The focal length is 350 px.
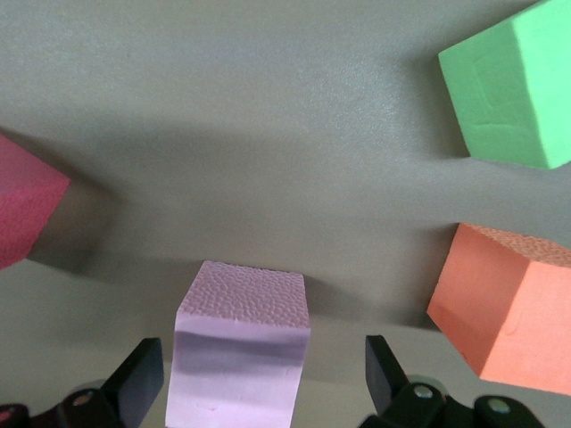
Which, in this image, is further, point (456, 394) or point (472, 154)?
point (456, 394)

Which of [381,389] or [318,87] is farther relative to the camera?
[318,87]

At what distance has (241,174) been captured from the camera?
0.193 metres

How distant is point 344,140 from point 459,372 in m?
0.172

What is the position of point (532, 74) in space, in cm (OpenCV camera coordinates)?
(9.1, -5.2, 12.7)

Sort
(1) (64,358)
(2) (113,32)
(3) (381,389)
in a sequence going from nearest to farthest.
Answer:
(3) (381,389), (2) (113,32), (1) (64,358)

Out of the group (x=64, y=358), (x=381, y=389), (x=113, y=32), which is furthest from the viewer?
(x=64, y=358)

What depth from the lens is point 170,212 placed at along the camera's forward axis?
19.8 centimetres

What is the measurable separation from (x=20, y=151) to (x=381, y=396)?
0.696 ft

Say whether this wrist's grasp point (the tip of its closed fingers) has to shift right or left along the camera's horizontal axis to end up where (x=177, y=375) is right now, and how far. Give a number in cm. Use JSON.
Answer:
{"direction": "left", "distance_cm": 4.0}

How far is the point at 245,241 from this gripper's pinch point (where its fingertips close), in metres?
0.061

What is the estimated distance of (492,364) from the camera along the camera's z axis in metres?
0.158

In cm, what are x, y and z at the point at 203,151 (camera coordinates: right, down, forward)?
(-4.6, -3.5, 18.9)

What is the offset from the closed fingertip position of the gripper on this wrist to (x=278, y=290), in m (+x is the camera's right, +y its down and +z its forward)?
(0.006, -0.020, 0.021)

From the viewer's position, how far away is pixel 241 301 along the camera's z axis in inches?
6.62

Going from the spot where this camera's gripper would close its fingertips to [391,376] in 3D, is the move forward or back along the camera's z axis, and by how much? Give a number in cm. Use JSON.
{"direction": "back", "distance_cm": 4.8}

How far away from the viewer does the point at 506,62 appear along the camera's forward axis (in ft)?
0.439

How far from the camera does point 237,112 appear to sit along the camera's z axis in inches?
7.27

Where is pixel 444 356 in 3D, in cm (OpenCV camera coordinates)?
(10.3, 9.2, 22.4)

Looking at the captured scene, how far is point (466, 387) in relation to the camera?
0.757 ft

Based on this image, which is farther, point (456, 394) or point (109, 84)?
point (456, 394)

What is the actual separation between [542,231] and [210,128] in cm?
20.3

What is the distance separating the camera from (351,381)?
0.228 meters

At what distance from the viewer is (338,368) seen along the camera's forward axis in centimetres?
22.6

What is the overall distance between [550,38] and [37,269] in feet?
0.902

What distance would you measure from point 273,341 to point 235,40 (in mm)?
149

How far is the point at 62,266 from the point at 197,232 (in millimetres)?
84
